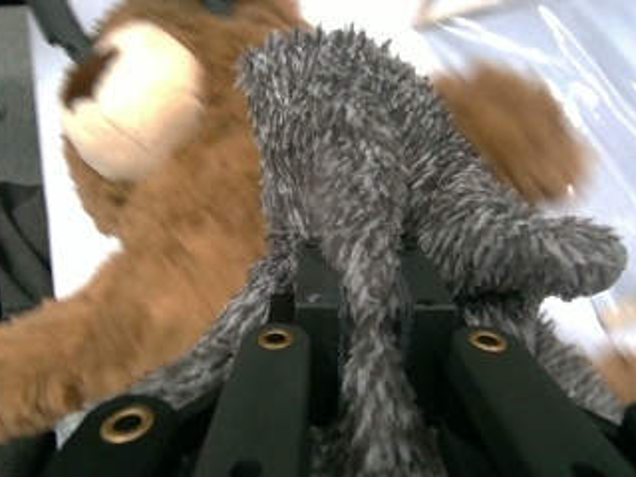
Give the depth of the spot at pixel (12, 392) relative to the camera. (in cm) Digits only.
14.9
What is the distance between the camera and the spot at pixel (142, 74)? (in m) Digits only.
0.159
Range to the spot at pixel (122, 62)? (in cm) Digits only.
16.0
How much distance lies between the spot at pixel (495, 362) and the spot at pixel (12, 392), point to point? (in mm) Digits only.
162
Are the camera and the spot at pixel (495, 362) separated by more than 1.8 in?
yes
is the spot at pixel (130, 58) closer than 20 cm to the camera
yes
